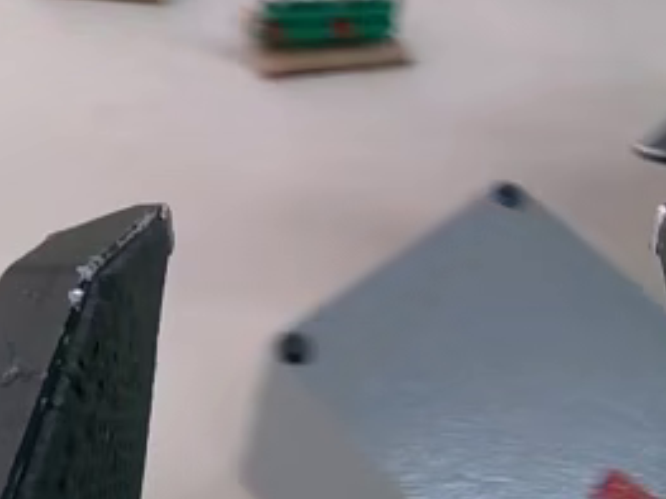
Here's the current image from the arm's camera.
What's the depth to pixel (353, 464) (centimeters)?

18.9

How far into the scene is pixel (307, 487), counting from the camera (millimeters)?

208

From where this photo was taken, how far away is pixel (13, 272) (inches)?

2.9

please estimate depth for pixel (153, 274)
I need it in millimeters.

95

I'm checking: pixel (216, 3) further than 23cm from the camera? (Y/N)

Y

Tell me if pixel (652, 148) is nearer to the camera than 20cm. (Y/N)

N

